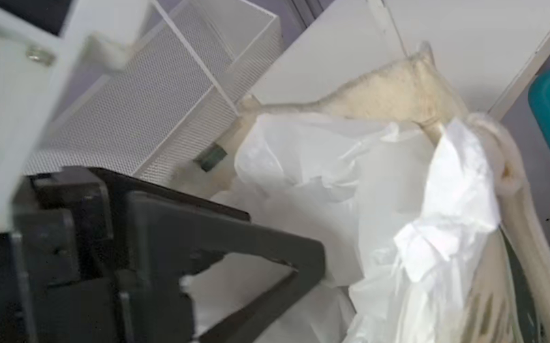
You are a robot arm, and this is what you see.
Give the range difference of the surface at (418, 102) relative to the surface at (441, 161). Report lengths in meters.
The depth offset of the surface at (418, 102) relative to the surface at (441, 161) is 0.069m.
Please estimate how far the surface at (418, 102) lies from the surface at (44, 260). Report lengths in meters.
The estimated distance from the surface at (44, 260) to the surface at (418, 102) is 0.148m.
Could you work out the distance between the surface at (28, 307) and the surface at (227, 243) in meters?
The segment joining the surface at (28, 307) and the surface at (227, 243) has a length of 0.056m.
Depth to the surface at (28, 307), please. Report lengths in meters.
The distance from the camera to the surface at (28, 307) is 0.139m.
how far away is the surface at (44, 260) from the camera in this shot
Report lengths in meters.
In camera coordinates, the surface at (44, 260) has a depth of 0.140m.
